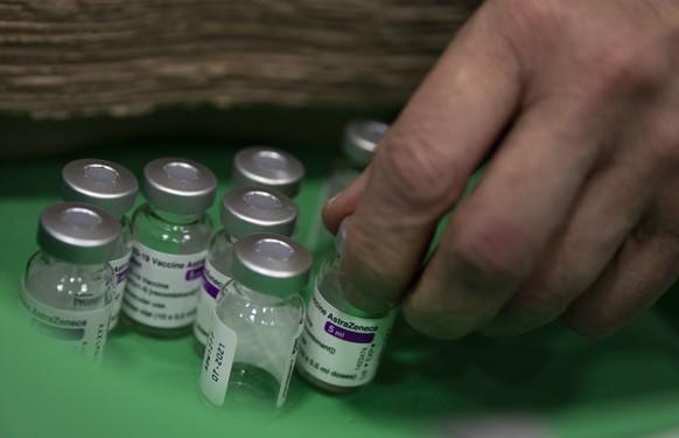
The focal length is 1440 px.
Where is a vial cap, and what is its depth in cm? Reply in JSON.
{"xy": [78, 233], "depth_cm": 34.9}
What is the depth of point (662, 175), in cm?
34.2
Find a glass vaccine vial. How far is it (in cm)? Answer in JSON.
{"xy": [169, 247], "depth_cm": 40.0}
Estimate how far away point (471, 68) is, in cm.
32.9
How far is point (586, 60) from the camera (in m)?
0.33
